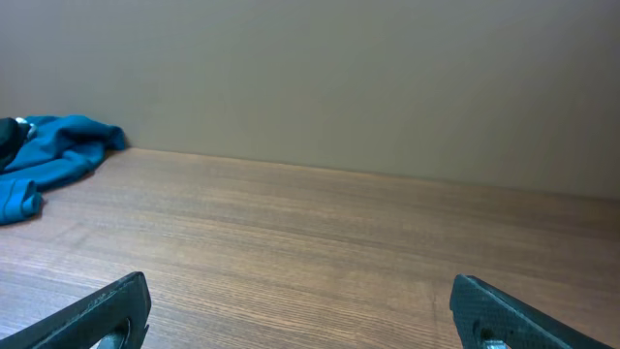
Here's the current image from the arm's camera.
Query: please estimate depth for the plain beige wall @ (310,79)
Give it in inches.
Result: Around 22.3 inches.
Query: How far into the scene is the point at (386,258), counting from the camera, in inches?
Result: Around 15.6 inches.
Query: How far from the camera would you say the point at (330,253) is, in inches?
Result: 15.9 inches or so.
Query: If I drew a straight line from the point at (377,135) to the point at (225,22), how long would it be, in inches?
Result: Close to 13.3 inches.
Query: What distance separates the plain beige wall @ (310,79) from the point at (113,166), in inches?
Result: Close to 16.9 inches.
